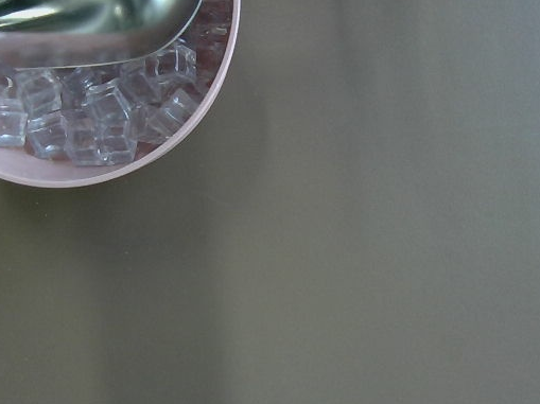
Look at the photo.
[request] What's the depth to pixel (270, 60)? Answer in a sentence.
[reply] The depth is 35.6 centimetres.
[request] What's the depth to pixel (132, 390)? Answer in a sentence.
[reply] The depth is 36.0 centimetres.
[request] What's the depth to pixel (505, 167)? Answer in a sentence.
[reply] The depth is 34.9 centimetres.
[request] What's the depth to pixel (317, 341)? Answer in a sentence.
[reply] The depth is 35.4 centimetres.
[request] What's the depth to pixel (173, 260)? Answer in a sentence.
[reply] The depth is 35.9 centimetres.
